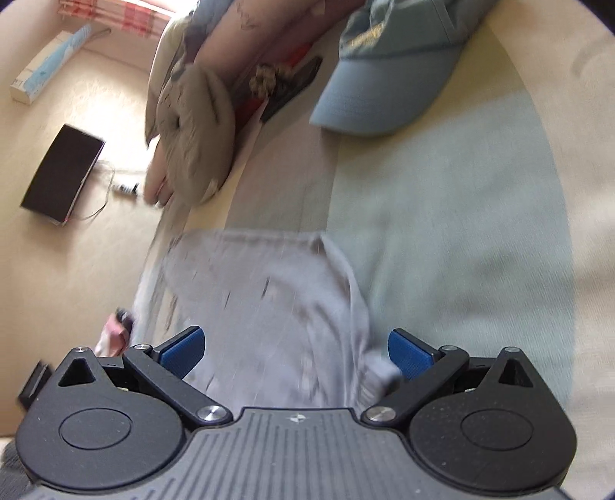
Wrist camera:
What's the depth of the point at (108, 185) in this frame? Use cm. 179.1 cm
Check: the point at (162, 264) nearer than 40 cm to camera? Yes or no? no
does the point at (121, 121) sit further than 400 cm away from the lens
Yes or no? no
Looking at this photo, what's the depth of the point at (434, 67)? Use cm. 16.1 cm
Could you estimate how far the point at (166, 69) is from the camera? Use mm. 598 mm
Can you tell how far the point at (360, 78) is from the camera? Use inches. 7.6 in
